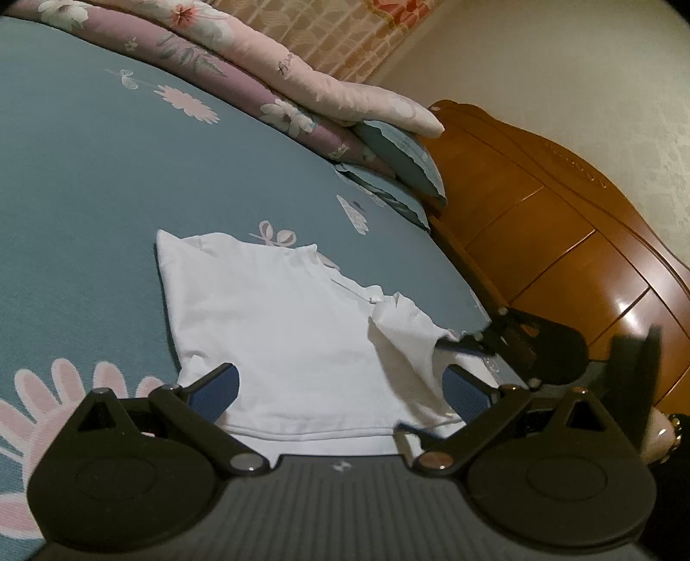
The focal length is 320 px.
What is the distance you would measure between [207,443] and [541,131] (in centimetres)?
152.5

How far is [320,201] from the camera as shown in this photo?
549 millimetres

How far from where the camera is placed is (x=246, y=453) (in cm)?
6.5

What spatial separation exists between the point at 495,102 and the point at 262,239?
1554 mm

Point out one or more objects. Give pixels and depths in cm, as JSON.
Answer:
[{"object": "white shirt", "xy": [276, 328], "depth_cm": 24.3}, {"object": "wooden headboard", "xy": [560, 242], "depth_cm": 80.5}, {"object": "blue flowered bed", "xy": [86, 181], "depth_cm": 19.5}]

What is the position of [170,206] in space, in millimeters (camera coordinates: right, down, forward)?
(-157, -78, 258)

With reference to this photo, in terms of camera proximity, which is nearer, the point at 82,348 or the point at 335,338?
the point at 82,348

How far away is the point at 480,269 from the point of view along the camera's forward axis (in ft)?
3.143

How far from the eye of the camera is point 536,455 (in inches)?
2.11

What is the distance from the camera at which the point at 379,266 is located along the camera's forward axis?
0.515 meters

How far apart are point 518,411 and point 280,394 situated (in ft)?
0.517

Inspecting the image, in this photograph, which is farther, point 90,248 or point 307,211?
point 307,211

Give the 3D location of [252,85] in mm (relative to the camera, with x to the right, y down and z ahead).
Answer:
(-229, -529, 681)

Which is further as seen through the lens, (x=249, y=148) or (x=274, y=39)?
(x=274, y=39)

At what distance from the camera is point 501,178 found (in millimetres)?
1028

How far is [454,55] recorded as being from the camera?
1571mm

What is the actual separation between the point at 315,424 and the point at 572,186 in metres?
1.128

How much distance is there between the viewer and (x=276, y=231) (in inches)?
14.27
